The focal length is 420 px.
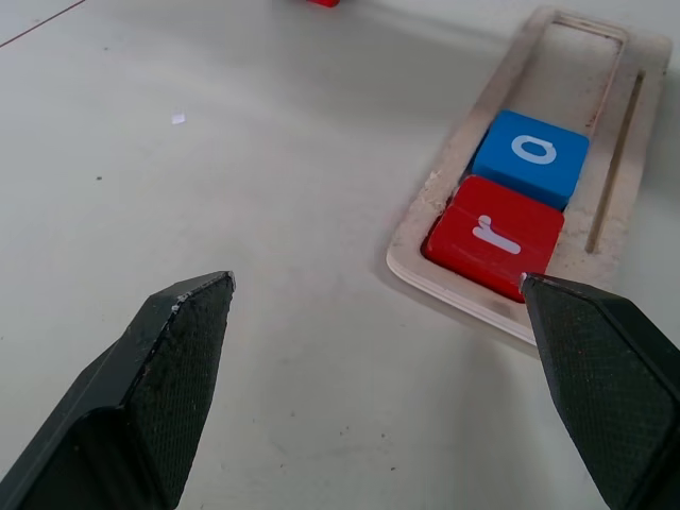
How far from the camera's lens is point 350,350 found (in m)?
0.108

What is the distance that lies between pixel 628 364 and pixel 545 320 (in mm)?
28

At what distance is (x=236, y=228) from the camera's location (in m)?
0.128

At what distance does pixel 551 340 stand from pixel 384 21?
162 mm

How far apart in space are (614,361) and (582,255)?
5.5 cm

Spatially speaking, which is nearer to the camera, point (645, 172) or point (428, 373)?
point (428, 373)

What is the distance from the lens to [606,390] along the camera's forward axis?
0.224ft

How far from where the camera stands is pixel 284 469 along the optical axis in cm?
9.2

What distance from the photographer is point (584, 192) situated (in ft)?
0.415

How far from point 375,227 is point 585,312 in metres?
0.067

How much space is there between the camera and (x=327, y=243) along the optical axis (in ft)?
0.413

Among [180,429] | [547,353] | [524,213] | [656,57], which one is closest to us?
[180,429]

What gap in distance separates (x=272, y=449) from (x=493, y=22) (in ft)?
0.651

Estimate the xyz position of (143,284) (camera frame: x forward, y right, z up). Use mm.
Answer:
(119, -54, -8)

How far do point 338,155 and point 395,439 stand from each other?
9.3 cm

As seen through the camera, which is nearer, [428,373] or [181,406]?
[181,406]

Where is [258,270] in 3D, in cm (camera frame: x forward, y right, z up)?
(12.0, -2.2, -0.4)

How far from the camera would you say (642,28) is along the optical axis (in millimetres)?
183

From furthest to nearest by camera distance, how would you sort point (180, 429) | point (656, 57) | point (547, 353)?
1. point (656, 57)
2. point (547, 353)
3. point (180, 429)

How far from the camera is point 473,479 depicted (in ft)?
0.296

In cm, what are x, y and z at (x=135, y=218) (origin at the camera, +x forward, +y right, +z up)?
(13.0, -6.2, 1.2)

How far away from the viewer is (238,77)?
0.549 feet
